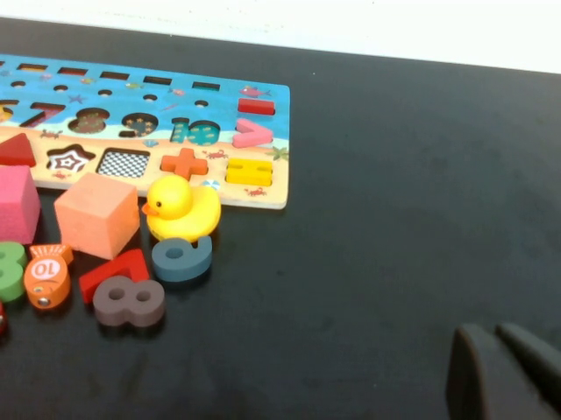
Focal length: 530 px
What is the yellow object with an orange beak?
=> A toy duck
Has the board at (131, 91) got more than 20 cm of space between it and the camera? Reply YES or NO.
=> YES
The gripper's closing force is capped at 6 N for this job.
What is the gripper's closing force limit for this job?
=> The closing force limit is 6 N.
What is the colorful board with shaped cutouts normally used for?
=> It is a puzzle for children to fit matching pieces, such as numbers and shapes, into the cutouts.
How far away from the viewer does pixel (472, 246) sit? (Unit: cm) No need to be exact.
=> 33
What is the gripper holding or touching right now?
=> The gripper isn't holding or touching anything.
